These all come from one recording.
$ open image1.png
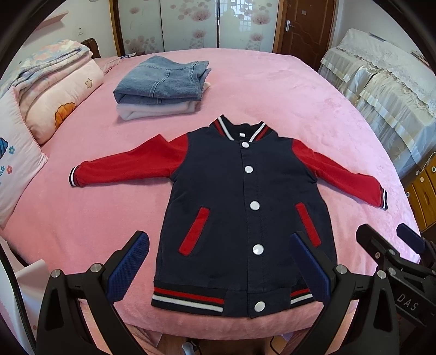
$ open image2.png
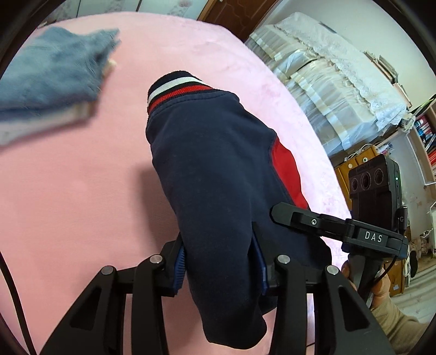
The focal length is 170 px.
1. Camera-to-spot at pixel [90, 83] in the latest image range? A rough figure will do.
Roughly 172 mm.
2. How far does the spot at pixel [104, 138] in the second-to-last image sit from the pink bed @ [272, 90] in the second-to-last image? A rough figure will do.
The distance is about 642 mm.
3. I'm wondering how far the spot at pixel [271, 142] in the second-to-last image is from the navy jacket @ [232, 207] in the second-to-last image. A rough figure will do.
The distance is about 198 mm.
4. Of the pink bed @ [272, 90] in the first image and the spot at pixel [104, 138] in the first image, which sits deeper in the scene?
the pink bed @ [272, 90] in the first image
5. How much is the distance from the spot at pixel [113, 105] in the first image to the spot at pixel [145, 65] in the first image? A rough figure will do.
215 mm or so.
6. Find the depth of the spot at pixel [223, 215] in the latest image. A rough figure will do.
It's about 99 mm away.
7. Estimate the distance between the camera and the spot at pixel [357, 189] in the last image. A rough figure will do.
165 mm, roughly.
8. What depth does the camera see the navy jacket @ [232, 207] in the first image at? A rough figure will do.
288 mm or so.
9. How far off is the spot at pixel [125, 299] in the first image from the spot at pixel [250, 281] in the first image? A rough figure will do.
It's about 205 mm.
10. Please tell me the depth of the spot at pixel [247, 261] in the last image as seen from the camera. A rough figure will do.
Roughly 88 mm.
